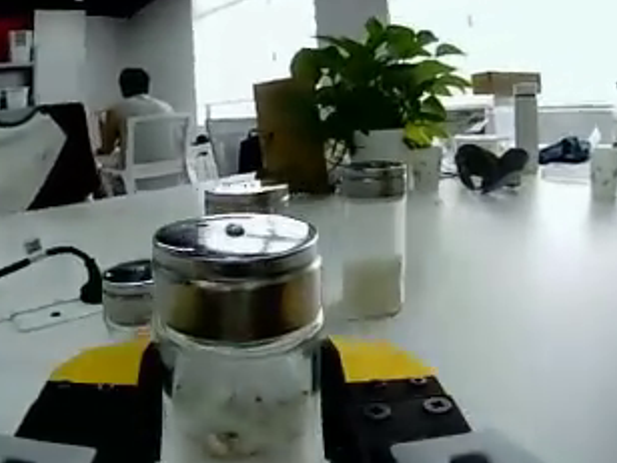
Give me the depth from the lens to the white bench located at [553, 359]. 0.25 metres
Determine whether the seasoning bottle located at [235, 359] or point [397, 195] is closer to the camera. The seasoning bottle located at [235, 359]
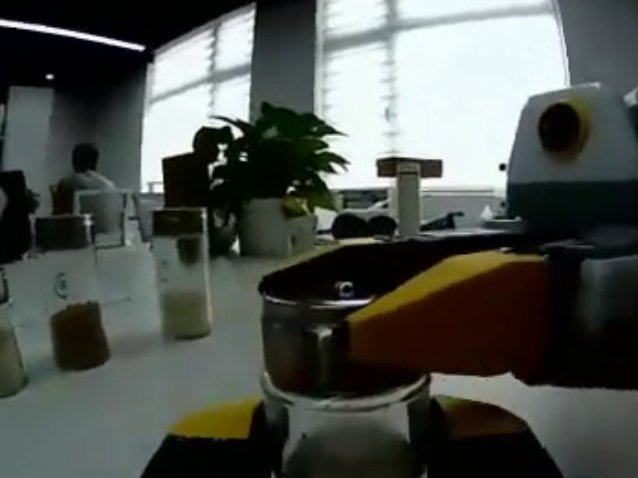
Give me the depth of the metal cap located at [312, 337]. 0.08 metres
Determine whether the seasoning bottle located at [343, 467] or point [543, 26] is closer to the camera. The seasoning bottle located at [343, 467]
